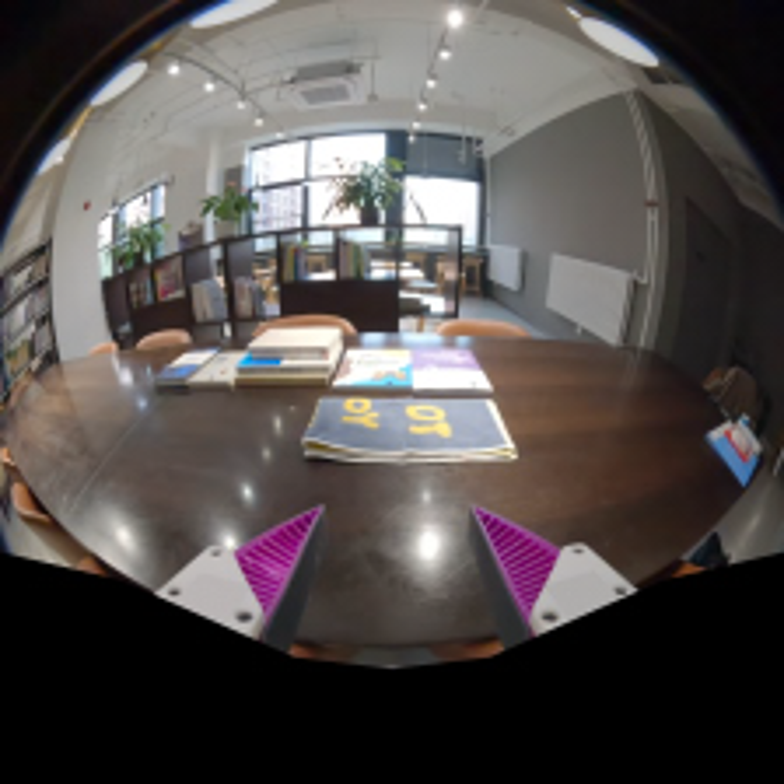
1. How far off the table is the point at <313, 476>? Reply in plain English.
The point at <313, 476> is 0.0 cm above the table.
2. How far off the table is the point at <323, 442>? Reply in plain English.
Relative to the table, the height of the point at <323, 442> is 2.3 cm.
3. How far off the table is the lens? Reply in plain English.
The camera is 34.0 cm above the table.
